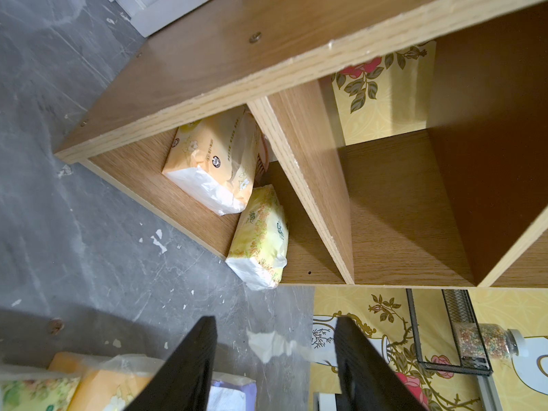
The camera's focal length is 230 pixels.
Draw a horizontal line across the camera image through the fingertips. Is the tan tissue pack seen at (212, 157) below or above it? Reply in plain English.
The tan tissue pack seen at (212, 157) appears above the fingertips in the camera image.

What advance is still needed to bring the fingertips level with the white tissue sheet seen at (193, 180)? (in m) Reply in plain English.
Ignoring sideways offset, the white tissue sheet seen at (193, 180) is ahead of the fingertips along the tool axis by 0.151 metres.

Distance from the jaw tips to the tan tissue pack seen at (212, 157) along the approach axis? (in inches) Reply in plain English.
Along where the gripper points, the separation between its tips and the tan tissue pack seen at (212, 157) is 6.3 inches.

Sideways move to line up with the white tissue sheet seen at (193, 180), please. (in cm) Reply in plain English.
To be in line with the white tissue sheet seen at (193, 180), the fingertips should slide 7.8 centimetres to the left.

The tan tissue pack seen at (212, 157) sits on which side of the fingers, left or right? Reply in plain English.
The tan tissue pack seen at (212, 157) is positioned to the gripper's left.

